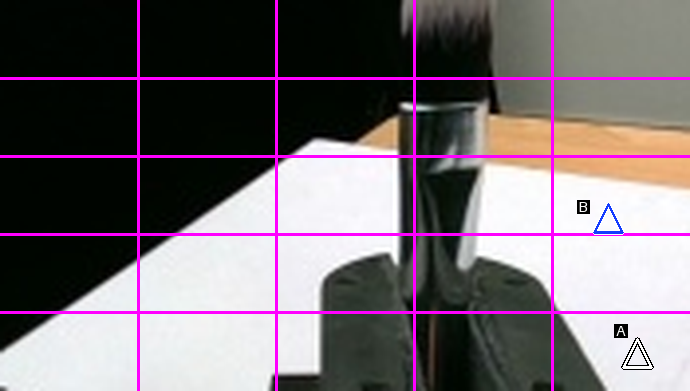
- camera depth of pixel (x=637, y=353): 35 cm.
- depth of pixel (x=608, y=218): 45 cm.
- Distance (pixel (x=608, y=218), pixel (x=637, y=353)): 11 cm.
